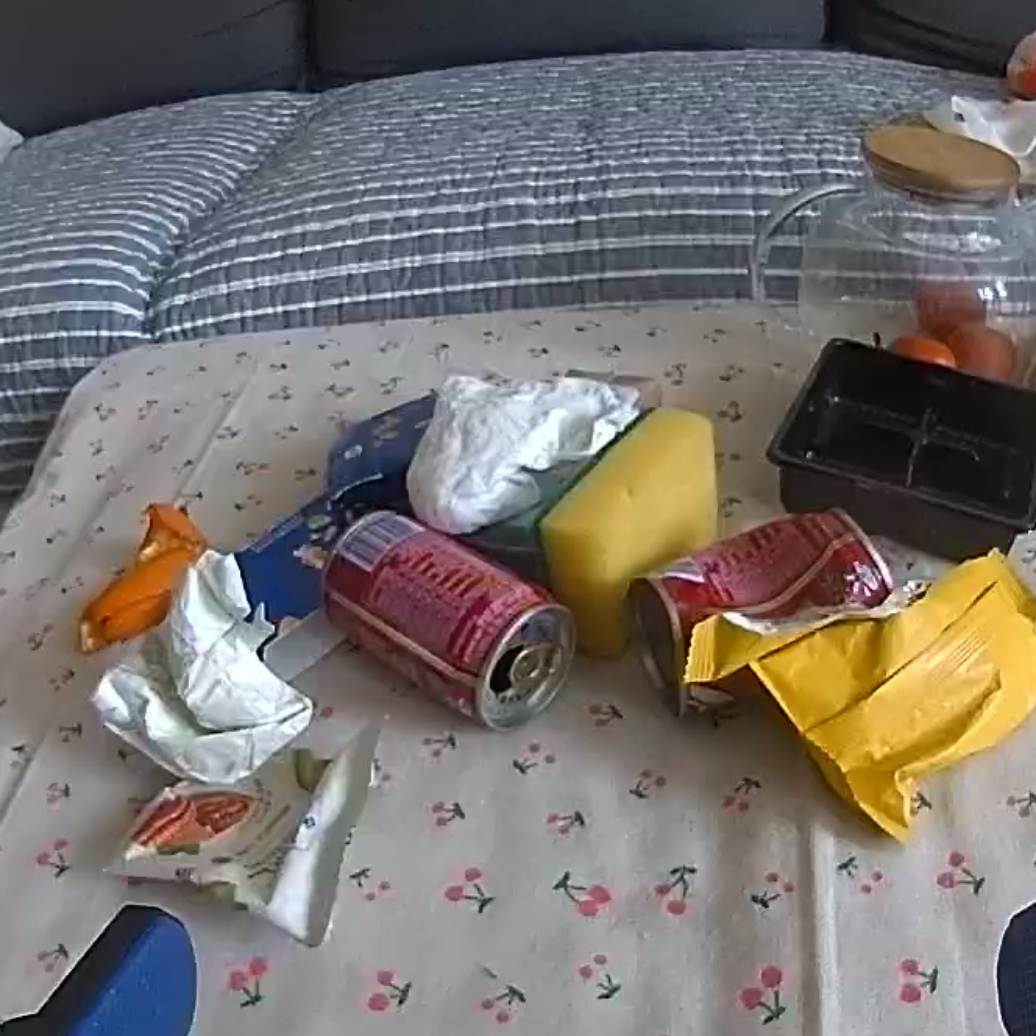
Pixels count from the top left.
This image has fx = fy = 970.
Would someone who claims the wooden lid lies right of the image centre be mistaken?
no

Which way should a virtual pan shift the view, right or left, so that the wooden lid drifts toward the edge?
left

